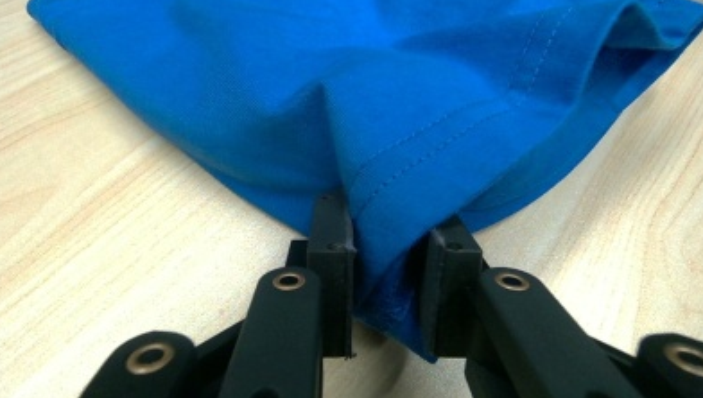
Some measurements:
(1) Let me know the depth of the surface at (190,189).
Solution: About 12.2cm
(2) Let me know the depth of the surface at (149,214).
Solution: About 11.8cm
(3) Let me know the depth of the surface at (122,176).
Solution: About 12.5cm
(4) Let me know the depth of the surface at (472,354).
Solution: About 7.1cm
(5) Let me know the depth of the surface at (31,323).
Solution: About 10.1cm
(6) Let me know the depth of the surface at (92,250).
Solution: About 11.2cm
